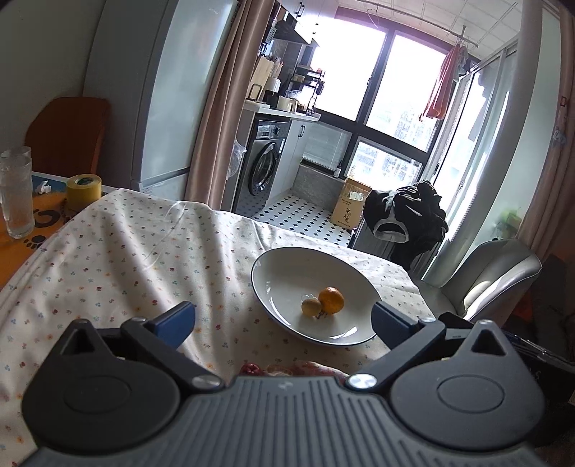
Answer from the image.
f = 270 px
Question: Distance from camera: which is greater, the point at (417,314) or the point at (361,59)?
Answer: The point at (361,59)

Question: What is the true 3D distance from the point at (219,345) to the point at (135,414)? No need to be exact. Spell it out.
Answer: Two hundred fifty-nine millimetres

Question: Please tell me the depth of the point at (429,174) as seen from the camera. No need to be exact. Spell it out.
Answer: Two thousand three hundred forty-one millimetres

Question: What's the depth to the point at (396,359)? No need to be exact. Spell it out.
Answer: Sixty-eight millimetres

